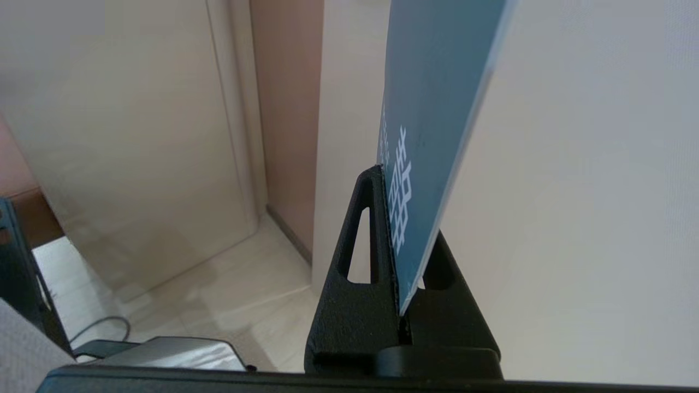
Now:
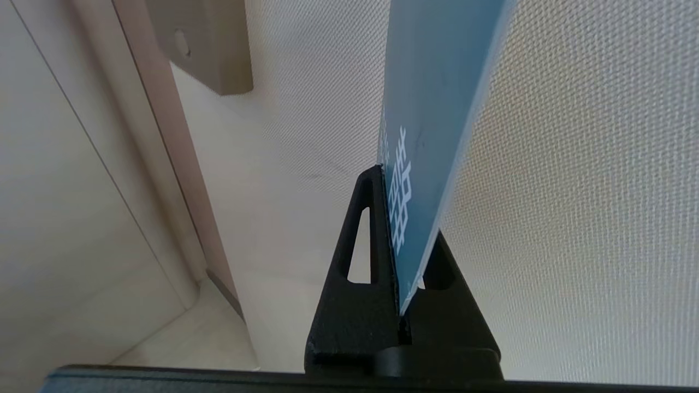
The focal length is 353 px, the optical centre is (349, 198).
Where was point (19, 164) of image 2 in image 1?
[168, 78]
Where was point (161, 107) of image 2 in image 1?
[263, 49]
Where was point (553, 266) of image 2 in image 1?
[554, 45]
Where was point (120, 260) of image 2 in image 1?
[211, 176]
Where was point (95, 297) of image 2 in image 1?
[190, 204]
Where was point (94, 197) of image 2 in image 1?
[206, 116]
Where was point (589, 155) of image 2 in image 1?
out of view
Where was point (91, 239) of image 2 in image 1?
[197, 152]
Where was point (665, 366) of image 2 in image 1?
[603, 84]
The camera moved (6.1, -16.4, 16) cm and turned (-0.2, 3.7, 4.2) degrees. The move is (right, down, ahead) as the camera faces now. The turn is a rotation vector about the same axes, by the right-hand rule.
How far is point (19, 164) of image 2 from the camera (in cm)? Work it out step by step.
Match in image 1: (168, 78)
Lens distortion: small
Without the rotation = (168, 78) rotated by (0.2, -3.7, -4.2) degrees = (129, 87)
Parallax in x = 129 - 19 = 110 px
Pixels from centre = 129 - 349 = -220 px
Depth = (focal length · move right - pixels from centre · move ahead) / parallax = (353 · 6.1 - (-220) · 16) / 110 = (2153.3 - (-3520)) / 110 = 5673.3 / 110 = 51.6 cm
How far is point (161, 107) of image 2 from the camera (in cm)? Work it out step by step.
Match in image 1: (263, 49)
Lens distortion: small
Without the rotation = (263, 49) rotated by (0.2, -3.7, -4.2) degrees = (227, 52)
Parallax in x = 227 - 161 = 66 px
Pixels from centre = 227 - 349 = -122 px
Depth = (focal length · move right - pixels from centre · move ahead) / parallax = (353 · 6.1 - (-122) · 16) / 66 = (2153.3 - (-1952)) / 66 = 4105.3 / 66 = 62.2 cm
